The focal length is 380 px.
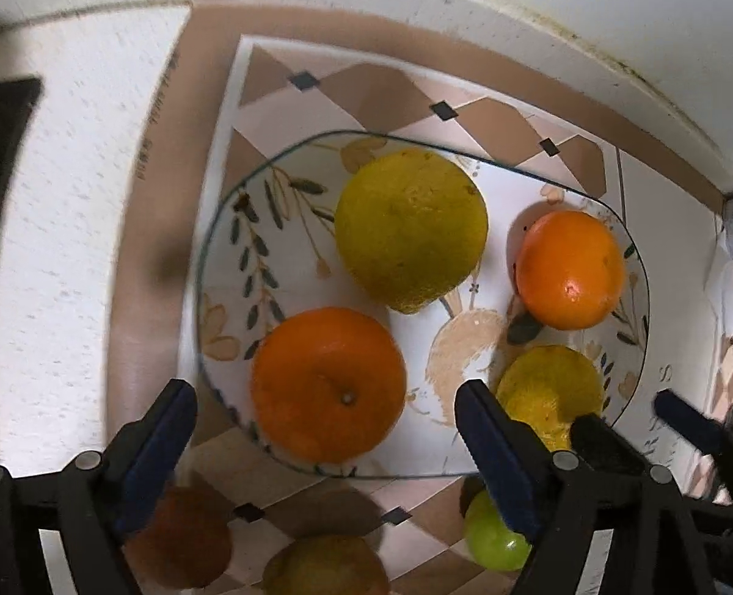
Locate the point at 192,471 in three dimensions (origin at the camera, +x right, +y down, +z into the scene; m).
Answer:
(-0.088, 0.093, 0.165)

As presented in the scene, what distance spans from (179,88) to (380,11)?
13.2 cm

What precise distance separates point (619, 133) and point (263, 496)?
1.215ft

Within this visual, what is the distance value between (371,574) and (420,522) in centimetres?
5.9

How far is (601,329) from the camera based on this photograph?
218 mm

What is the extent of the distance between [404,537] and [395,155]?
20.9cm

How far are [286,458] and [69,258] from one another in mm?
150

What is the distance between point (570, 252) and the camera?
16.0 centimetres

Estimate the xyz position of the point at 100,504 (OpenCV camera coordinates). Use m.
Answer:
(-0.053, 0.045, 0.054)

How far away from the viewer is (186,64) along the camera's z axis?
163 mm

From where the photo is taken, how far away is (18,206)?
0.14m

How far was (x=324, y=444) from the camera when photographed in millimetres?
130

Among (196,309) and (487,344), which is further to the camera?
(487,344)

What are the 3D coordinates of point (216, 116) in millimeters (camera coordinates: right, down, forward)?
(-77, -95, 168)

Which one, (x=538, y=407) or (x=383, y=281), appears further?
(x=538, y=407)

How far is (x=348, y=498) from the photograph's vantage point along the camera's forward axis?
18.6cm

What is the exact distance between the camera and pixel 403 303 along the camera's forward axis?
5.92 inches

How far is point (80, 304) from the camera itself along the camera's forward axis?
15.1 centimetres

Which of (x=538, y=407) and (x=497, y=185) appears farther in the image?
(x=497, y=185)

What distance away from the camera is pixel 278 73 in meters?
0.18

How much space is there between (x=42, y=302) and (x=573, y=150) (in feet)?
1.16
